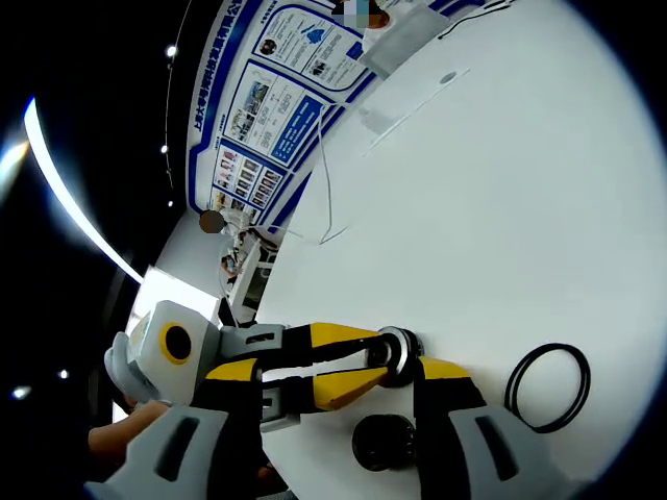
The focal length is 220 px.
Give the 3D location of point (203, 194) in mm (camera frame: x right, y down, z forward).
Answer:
(-2420, -1145, 3334)

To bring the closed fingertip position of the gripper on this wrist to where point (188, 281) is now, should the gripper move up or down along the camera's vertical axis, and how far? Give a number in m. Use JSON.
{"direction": "down", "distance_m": 0.390}

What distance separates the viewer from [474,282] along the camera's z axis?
0.395ft

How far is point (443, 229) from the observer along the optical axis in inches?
6.46

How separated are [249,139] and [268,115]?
0.468 m

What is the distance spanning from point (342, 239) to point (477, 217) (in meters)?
0.219

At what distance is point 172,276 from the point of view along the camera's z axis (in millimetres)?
3279

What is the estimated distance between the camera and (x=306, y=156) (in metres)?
2.490

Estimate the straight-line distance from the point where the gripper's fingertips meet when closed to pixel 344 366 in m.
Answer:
0.080

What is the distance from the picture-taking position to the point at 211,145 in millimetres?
2397

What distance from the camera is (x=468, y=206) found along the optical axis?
0.149 metres

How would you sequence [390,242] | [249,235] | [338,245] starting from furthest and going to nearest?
1. [249,235]
2. [338,245]
3. [390,242]

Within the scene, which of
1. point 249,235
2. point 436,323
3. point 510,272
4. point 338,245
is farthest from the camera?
point 249,235

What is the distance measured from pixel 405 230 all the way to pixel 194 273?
433.4 centimetres

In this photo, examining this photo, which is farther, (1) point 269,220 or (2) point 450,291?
(1) point 269,220

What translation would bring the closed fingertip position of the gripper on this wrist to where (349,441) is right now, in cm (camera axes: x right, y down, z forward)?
(0.6, 9.0, 0.9)

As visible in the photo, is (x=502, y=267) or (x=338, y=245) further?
(x=338, y=245)

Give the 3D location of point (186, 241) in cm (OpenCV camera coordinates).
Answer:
(-298.3, -32.4, 358.6)

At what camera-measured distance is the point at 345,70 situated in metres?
1.467

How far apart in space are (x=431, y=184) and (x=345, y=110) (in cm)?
219.2

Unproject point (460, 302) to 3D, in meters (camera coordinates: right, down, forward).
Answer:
(0.079, 0.029, 0.125)

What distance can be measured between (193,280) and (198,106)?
2.996 meters

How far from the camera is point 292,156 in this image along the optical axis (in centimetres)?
250.4

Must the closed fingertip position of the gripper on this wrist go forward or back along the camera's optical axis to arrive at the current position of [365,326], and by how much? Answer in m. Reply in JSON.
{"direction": "forward", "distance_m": 0.071}

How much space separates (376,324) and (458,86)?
0.351m

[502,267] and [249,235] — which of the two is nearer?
[502,267]

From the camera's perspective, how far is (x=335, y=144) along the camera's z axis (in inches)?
32.85
